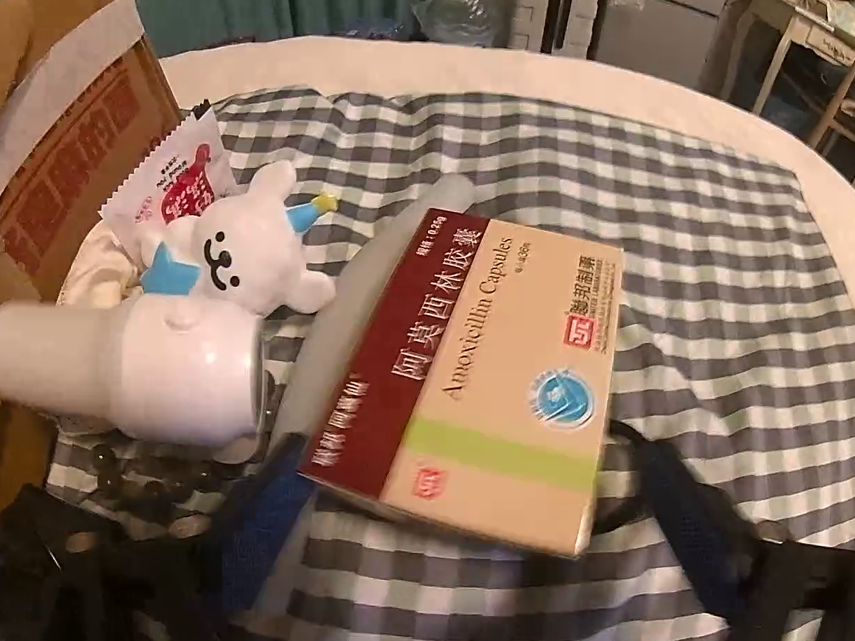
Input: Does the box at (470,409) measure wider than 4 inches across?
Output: No.
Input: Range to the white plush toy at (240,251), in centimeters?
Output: About 12.0 centimeters.
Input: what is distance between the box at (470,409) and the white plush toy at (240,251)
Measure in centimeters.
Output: About 8.6 centimeters.
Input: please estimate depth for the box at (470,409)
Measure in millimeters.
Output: About 106 millimeters.
